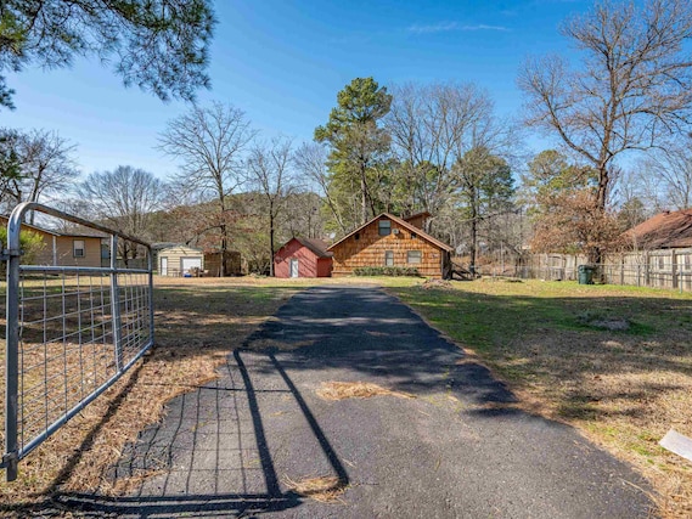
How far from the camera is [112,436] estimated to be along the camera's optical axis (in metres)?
2.60

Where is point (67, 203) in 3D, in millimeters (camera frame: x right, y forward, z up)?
(-21641, 30413, 4354)

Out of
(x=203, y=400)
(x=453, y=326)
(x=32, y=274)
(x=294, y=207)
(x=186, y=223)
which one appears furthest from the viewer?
(x=294, y=207)

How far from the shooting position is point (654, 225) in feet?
75.0

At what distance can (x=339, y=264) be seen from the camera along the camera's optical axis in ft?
90.1

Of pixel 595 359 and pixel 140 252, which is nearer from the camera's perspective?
pixel 595 359

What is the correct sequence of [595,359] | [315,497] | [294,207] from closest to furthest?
[315,497]
[595,359]
[294,207]

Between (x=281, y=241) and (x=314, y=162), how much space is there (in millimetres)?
7993

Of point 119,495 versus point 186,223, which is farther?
point 186,223

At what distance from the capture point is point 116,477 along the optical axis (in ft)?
7.05

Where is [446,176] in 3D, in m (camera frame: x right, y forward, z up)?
(8.52, 32.47, 6.97)

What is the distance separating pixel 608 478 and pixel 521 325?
5.34 metres

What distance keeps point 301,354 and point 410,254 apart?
22.4 metres

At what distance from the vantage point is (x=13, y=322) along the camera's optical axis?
204 cm

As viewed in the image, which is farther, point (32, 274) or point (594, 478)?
point (32, 274)

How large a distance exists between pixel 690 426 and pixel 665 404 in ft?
1.64

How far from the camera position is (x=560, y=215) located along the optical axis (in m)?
21.3

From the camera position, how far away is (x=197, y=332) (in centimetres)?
612

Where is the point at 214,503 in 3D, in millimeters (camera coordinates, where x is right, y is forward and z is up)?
(-652, 1934, -1215)

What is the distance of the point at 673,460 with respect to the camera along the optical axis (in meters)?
2.35

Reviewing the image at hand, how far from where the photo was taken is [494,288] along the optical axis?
16052 mm

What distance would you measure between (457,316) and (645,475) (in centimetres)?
605

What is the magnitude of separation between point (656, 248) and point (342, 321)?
19.7 metres
